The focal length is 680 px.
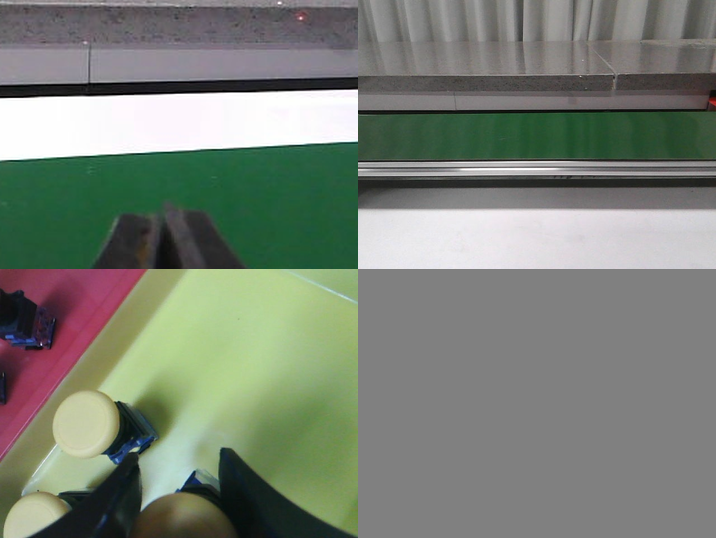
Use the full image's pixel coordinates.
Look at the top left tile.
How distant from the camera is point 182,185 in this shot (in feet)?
1.425

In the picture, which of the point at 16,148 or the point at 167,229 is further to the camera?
the point at 16,148

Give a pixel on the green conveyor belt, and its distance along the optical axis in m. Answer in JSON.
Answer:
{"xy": [18, 243], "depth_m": 0.381}

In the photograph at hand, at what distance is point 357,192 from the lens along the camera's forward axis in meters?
0.446

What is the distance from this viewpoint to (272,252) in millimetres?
393

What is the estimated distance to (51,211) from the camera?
40.3cm

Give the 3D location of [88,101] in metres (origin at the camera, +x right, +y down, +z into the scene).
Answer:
(-0.084, -0.031, 0.628)

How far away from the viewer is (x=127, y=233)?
109 mm

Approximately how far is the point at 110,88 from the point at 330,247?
1.012 ft

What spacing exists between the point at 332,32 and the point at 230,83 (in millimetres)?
108

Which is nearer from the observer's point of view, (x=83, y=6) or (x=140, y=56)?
(x=83, y=6)

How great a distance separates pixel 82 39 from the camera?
0.598 m

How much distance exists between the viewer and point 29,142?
567 millimetres

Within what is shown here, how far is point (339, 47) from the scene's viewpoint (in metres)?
0.652

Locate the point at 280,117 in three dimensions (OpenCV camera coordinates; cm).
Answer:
(9.4, -1.6, 63.8)

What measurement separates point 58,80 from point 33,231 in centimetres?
26.3

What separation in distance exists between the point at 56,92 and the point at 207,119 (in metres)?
0.145

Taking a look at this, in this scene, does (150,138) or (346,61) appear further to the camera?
(346,61)
